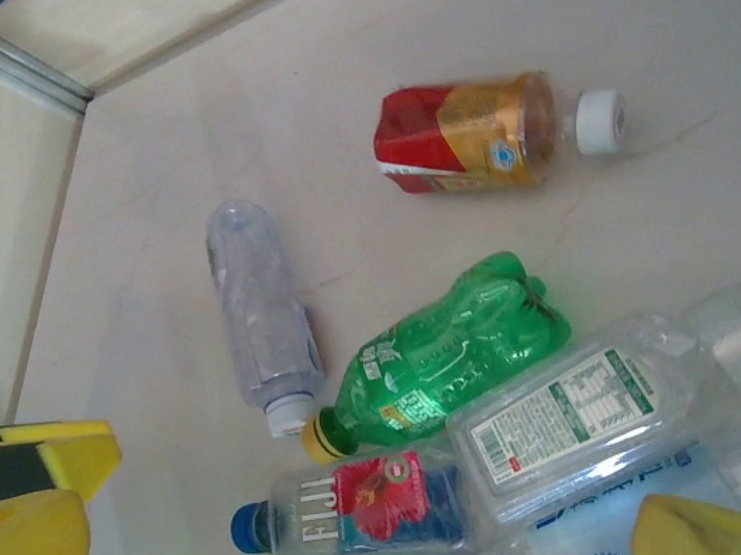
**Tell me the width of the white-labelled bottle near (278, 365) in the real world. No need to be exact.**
about 6 centimeters

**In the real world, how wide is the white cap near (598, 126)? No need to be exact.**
about 2 centimeters

